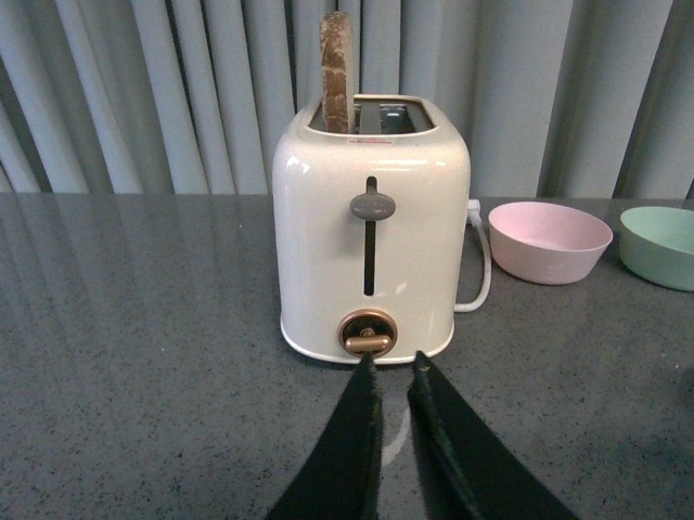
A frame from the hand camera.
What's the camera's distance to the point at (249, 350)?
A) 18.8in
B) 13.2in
B
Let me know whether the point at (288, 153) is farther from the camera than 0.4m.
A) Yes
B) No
B
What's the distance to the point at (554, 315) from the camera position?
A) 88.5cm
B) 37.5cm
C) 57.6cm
B
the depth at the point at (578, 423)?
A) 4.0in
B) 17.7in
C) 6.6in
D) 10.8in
D
